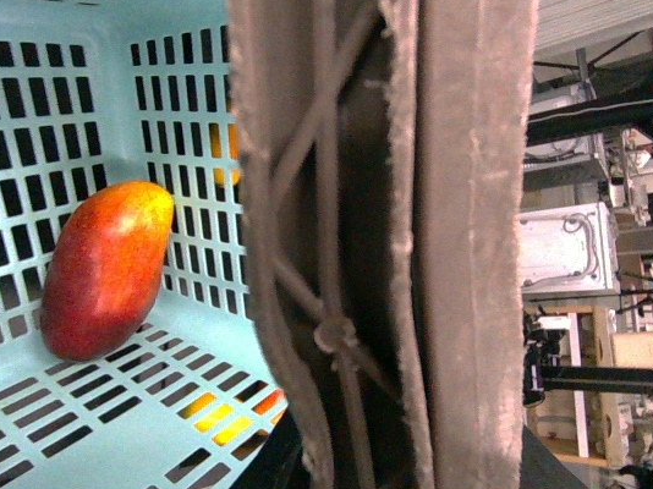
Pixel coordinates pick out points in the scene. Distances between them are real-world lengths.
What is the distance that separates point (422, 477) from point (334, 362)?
0.071 feet

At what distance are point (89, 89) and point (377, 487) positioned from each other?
0.307 meters

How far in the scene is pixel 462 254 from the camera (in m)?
0.076

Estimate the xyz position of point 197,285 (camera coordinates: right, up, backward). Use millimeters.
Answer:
(-89, -28, -340)

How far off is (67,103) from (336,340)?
296 mm

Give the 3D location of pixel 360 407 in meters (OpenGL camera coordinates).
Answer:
(0.005, -0.026, -0.076)

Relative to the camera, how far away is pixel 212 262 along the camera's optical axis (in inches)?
12.94

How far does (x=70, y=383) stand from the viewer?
289 mm

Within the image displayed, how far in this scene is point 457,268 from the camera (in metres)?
0.076

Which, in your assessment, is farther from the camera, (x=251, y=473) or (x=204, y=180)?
(x=204, y=180)

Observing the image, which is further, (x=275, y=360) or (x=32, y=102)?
(x=32, y=102)

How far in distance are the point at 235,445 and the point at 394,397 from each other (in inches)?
9.05

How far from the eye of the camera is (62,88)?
29.9 cm

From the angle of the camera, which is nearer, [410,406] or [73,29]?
[410,406]

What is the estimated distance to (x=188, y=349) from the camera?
31.7 cm

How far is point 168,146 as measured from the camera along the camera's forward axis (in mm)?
339

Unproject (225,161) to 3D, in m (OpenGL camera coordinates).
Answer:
(-0.065, 0.053, -0.320)

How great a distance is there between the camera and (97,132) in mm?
321

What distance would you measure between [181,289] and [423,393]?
0.297 metres

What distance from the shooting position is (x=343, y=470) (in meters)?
0.075

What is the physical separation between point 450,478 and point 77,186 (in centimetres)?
31.1
